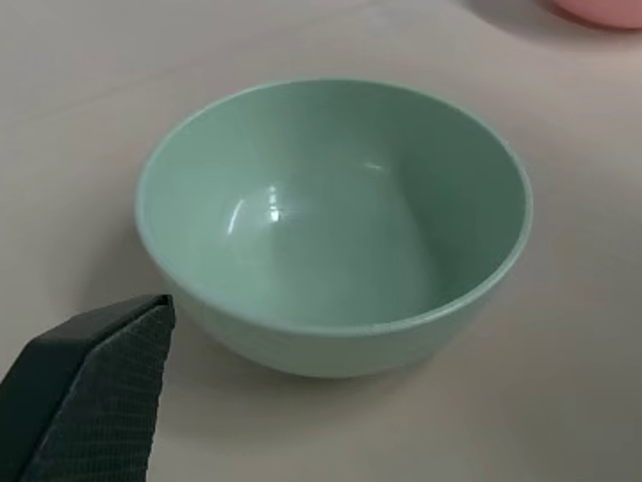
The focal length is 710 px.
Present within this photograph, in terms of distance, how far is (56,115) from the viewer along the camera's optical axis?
361 millimetres

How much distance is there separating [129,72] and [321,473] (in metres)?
0.262

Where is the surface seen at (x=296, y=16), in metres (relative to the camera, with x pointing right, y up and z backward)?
(-0.014, 0.137, -0.432)

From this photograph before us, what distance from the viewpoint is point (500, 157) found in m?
0.243

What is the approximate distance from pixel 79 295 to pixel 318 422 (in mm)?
104

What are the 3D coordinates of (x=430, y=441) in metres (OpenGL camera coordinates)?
(0.035, -0.064, -0.220)

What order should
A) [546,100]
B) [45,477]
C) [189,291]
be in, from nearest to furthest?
[45,477] < [189,291] < [546,100]

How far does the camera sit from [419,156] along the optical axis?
0.272 metres

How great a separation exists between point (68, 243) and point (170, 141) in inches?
2.86

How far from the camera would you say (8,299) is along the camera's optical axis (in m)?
0.266

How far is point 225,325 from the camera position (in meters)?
0.203

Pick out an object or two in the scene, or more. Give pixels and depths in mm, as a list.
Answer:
- green bowl (334,225): 283 mm

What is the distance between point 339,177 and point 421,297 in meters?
0.064

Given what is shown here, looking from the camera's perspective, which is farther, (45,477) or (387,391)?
(387,391)

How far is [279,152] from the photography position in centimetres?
29.0

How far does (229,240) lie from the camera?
0.901 ft

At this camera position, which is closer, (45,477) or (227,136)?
(45,477)

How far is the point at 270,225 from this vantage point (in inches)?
11.15
